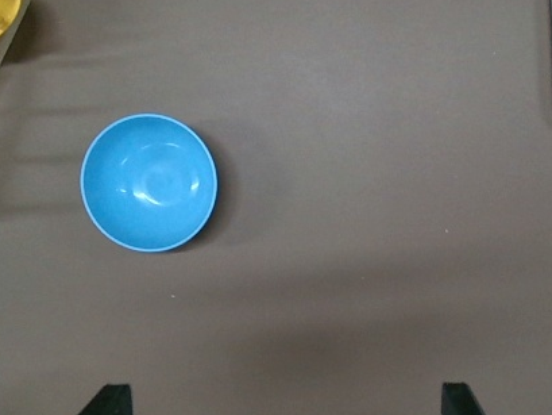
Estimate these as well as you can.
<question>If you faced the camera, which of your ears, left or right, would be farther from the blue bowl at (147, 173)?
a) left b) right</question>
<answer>a</answer>
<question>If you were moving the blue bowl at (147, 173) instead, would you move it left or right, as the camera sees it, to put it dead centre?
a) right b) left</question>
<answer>a</answer>
